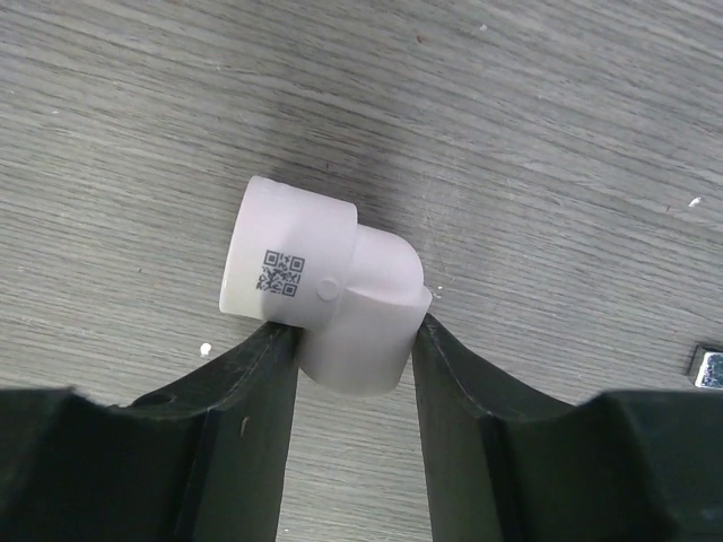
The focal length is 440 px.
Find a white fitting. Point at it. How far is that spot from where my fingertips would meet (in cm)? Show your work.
Where the fingertips would meet: at (354, 324), depth ≈ 14.9 cm
White fitting: at (310, 270), depth ≈ 11.2 cm
Ahead = object depth - fingertip depth = 11.2 - 14.9 = -3.7 cm
Right of the fingertips ≈ -1.1 cm
Down from the fingertips ≈ -1.8 cm
Distance = sqrt(ahead^2 + right^2 + down^2) = sqrt((-3.7)^2 + (-1.1)^2 + (-1.8)^2) = 4.3 cm
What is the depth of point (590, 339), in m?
0.163
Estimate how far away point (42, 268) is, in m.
0.137
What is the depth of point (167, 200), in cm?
13.2
